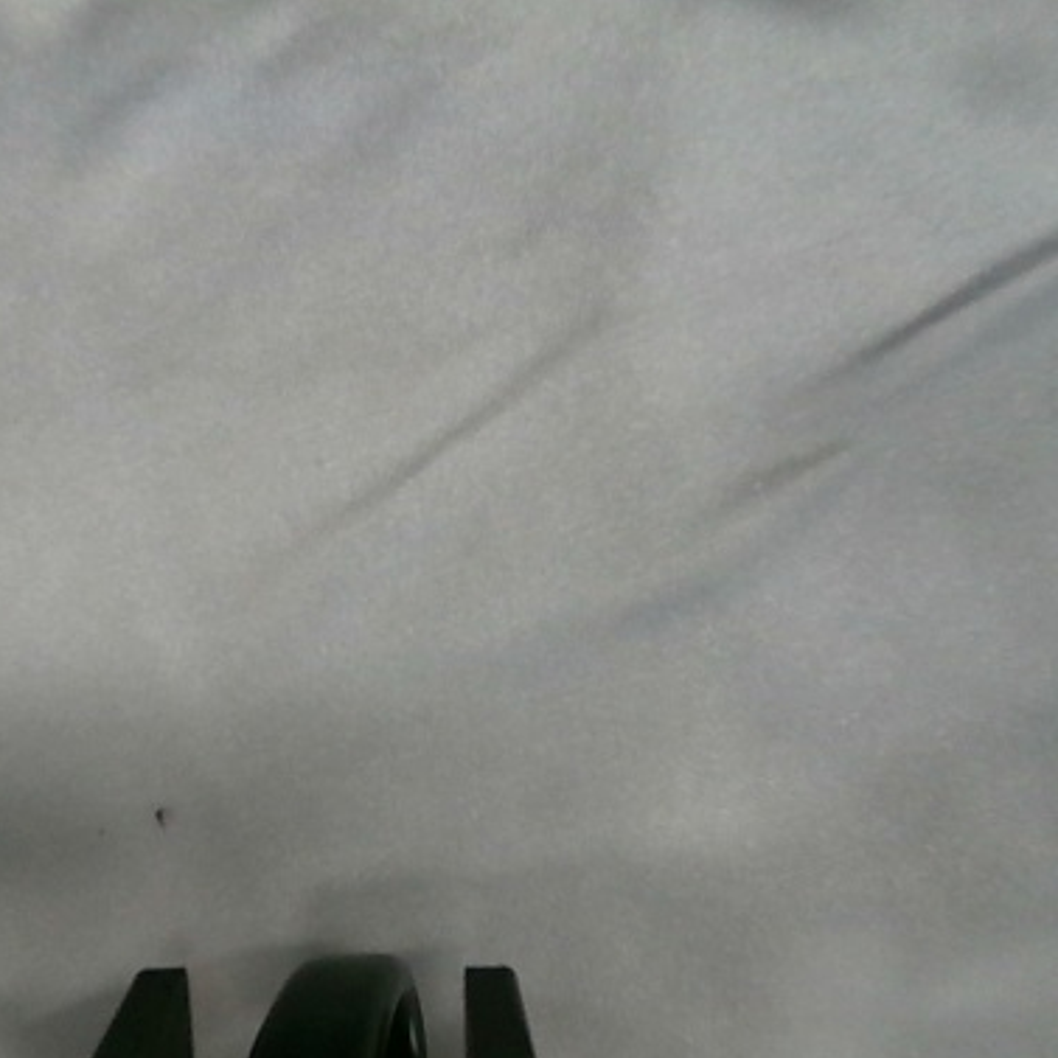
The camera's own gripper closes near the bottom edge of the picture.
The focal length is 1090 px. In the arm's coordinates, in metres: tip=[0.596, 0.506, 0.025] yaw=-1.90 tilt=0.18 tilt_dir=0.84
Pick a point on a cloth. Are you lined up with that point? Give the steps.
Cloth: at (587, 467)
Going straight down, the gripper lands at: (324, 1020)
Error right in the image ≈ 0.040 m
Error up in the image ≈ 0.084 m
Image right, in the arm's axes = (cos(yaw), sin(yaw)) = (cos(-1.90), sin(-1.90)) = (-0.323, -0.946)
Image up, in the arm's axes = (-sin(yaw), cos(yaw)) = (0.946, -0.323)
Move = error right · image right + error up · image up = 0.040 · (-0.323, -0.946) + 0.084 · (0.946, -0.323) = (0.067, -0.065) m
Goal = tip + move = (0.596, 0.506) + (0.067, -0.065) = (0.663, 0.441) m
Length of the move = √(0.067² + (-0.065)²) = 0.093 m
Lined up (within 0.02 m)? 0.093 ≥ 0.02, so no
